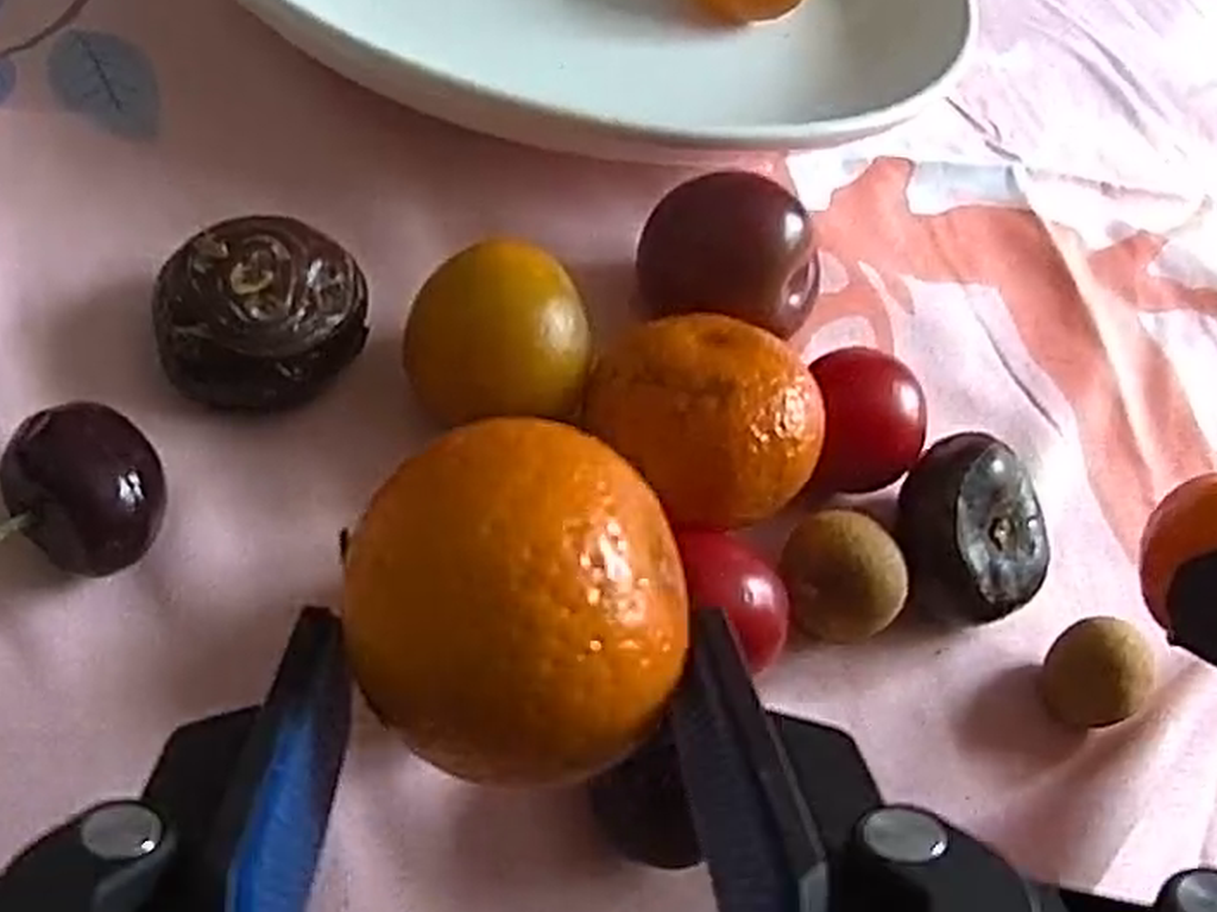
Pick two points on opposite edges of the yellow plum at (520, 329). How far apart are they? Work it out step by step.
Actual size ≈ 3.4 cm
Endpoints: (403, 338), (589, 324)
Size in pixels = √((589 − 403)² + (338 − 324)²) = 187 px
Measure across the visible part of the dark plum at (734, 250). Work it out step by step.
Actual size ≈ 3.8 cm
Endpoints: (640, 236), (817, 263)
Size in pixels = √((817 − 640)² + (263 − 236)²) = 179 px
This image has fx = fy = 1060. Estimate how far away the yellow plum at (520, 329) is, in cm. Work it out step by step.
Depth = focal length × actual size / size in pixels = 1060 × 3.4 / 187 = 19.3 cm
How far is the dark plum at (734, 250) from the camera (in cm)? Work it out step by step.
Depth = focal length × actual size / size in pixels = 1060 × 3.8 / 179 = 22.5 cm
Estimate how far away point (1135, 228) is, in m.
0.299
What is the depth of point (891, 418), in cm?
20.4
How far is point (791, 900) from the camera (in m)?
0.070
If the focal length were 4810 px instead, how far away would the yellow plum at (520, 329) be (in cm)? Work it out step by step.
Depth = focal length × actual size / size in pixels = 4810 × 3.4 / 187 = 87.5 cm
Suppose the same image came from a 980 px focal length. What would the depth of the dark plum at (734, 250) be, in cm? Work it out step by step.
Depth = focal length × actual size / size in pixels = 980 × 3.8 / 179 = 20.8 cm
